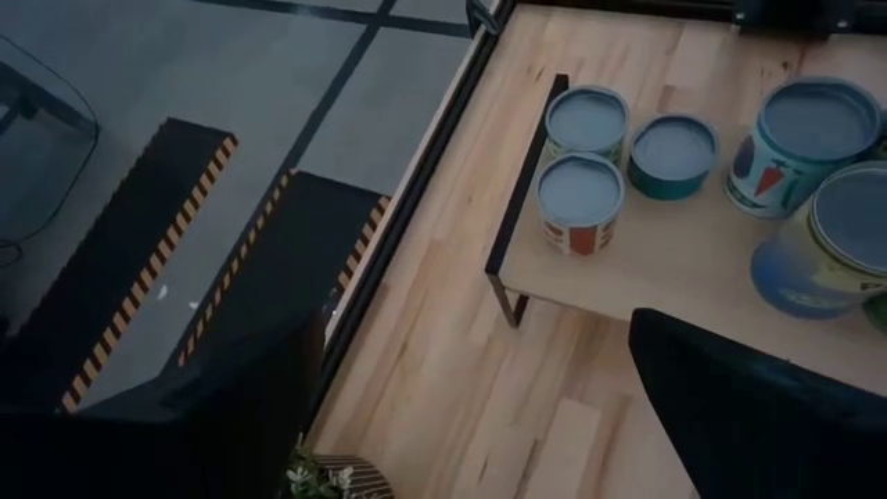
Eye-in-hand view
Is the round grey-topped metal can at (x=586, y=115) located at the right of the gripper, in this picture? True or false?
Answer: true
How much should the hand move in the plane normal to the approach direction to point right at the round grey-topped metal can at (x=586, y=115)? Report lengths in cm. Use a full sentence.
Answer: To center the round grey-topped metal can at (x=586, y=115) on the tool axis, the gripper moves 10.3 centimeters right and 3.7 centimeters up.
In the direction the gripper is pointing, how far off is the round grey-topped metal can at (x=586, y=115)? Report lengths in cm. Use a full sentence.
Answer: Counting only the direction the gripper points, the round grey-topped metal can at (x=586, y=115) is ahead of the jaw tips by 28.5 centimeters.
